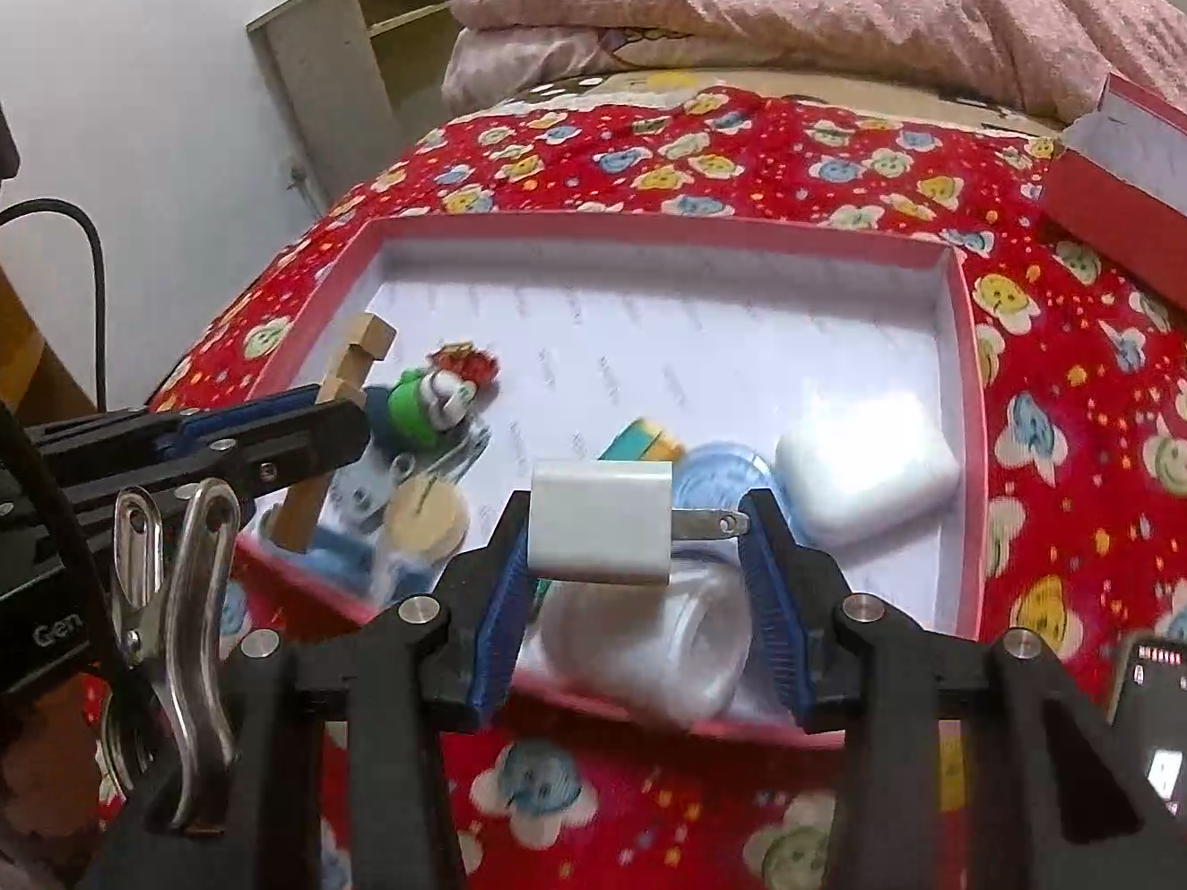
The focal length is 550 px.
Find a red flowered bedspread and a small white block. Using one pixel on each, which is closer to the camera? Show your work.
Red flowered bedspread: at (1080, 353), depth ≈ 18.7 cm
Small white block: at (597, 514), depth ≈ 10.6 cm
Comparison: 10.6 < 18.7
Closer: small white block
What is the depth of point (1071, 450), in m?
0.162
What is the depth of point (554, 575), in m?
0.103
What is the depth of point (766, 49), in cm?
56.2
